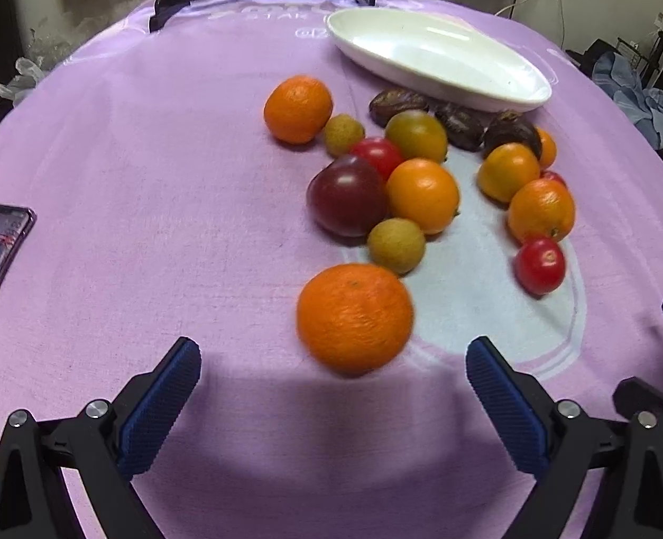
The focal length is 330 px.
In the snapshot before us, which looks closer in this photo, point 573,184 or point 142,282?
point 142,282

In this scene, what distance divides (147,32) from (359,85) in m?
0.380

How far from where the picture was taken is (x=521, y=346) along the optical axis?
0.450 ft

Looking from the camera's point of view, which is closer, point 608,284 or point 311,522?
point 311,522

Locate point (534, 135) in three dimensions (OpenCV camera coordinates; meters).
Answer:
(0.137, -0.088, 0.175)

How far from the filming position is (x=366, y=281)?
0.375 feet

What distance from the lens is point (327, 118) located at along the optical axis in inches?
7.38

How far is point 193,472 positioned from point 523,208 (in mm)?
201

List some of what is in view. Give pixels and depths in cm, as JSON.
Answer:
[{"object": "dark plum", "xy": [347, 194], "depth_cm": 14.0}, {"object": "white oval plate", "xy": [438, 56], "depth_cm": 30.7}]

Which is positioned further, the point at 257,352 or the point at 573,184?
the point at 573,184

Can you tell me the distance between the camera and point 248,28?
0.314 metres

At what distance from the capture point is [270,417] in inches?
4.59

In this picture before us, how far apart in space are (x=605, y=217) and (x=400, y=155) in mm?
191

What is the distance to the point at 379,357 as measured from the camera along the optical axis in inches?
4.25

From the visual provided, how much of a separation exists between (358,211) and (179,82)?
8.97 inches

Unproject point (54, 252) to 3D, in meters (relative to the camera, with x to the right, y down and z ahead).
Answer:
(-0.166, -0.007, 0.142)

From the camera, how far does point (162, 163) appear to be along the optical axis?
0.182m

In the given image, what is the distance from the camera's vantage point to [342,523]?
96 mm
